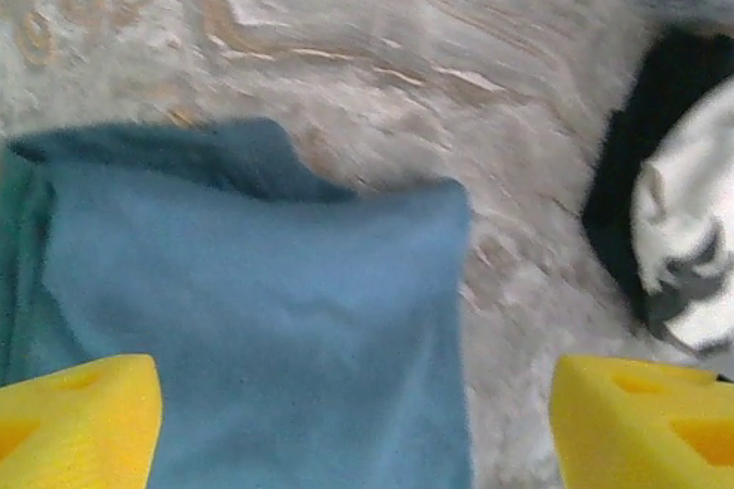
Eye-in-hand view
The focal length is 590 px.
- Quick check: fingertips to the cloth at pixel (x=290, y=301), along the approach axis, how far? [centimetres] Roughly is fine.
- 11 cm in the pointing direction.
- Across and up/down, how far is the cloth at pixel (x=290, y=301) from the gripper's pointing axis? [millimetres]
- Move 24 mm to the left and 70 mm down.
